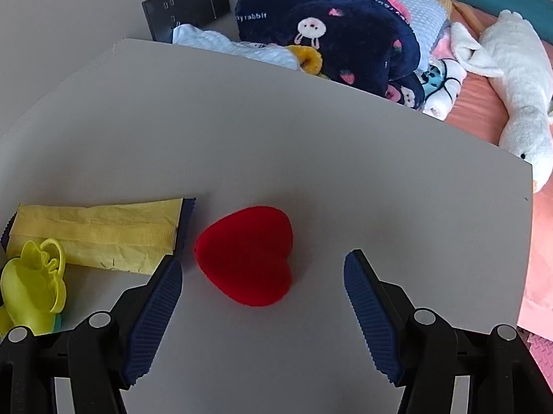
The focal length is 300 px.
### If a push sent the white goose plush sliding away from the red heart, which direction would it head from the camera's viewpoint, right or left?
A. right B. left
A. right

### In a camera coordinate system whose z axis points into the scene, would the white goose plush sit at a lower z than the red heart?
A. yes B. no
B. no

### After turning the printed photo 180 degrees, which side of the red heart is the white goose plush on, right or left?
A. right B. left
B. left

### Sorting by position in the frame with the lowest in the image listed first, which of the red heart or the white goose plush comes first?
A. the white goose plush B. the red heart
B. the red heart

